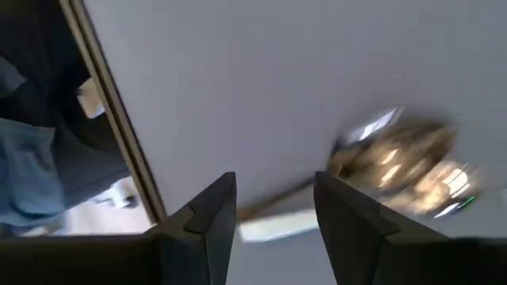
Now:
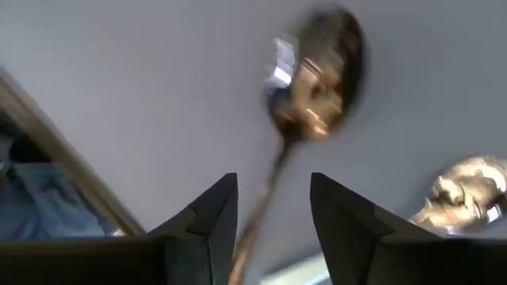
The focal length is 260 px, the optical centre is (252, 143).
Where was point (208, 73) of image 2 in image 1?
[257, 48]
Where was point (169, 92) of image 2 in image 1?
[218, 54]
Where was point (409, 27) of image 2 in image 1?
[426, 55]
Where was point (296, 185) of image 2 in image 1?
[300, 162]
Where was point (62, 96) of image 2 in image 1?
[116, 33]
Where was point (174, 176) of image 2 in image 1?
[193, 130]
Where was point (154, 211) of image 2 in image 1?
[161, 159]
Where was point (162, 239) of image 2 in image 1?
on the gripper
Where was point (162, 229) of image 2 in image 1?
on the gripper
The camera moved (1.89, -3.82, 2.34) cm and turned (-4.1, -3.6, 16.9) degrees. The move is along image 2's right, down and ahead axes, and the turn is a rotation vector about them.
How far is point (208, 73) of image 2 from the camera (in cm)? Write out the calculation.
Match in image 1: (257, 48)
Lens distortion: small
Corrected for the turn = (257, 48) rotated by (4.1, 3.6, -16.9) degrees = (242, 27)
Parallax in y = 27 - 73 = -46 px
Pixels from centre = 27 - 143 = -116 px
Depth = (focal length * move down - pixels from centre * move ahead) / parallax = (260 * (-3.82) - (-116) * 2.34) / (-46) = (-993.2 - (-271.44)) / (-46) = -721.76 / (-46) = 15.7 cm
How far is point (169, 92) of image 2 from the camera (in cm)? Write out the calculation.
Match in image 1: (218, 54)
Lens distortion: small
Corrected for the turn = (218, 54) rotated by (4.1, 3.6, -16.9) degrees = (206, 46)
Parallax in y = 46 - 92 = -46 px
Pixels from centre = 46 - 143 = -97 px
Depth = (focal length * move down - pixels from centre * move ahead) / parallax = (260 * (-3.82) - (-97) * 2.34) / (-46) = (-993.2 - (-226.98)) / (-46) = -766.22 / (-46) = 16.7 cm
